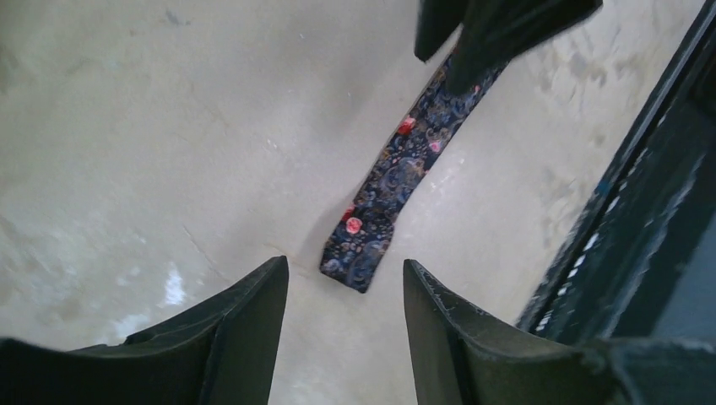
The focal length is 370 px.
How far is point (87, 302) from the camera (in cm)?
23.7
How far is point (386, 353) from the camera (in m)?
0.291
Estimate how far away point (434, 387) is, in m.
0.084
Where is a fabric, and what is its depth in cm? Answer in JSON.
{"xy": [359, 240], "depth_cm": 24.9}
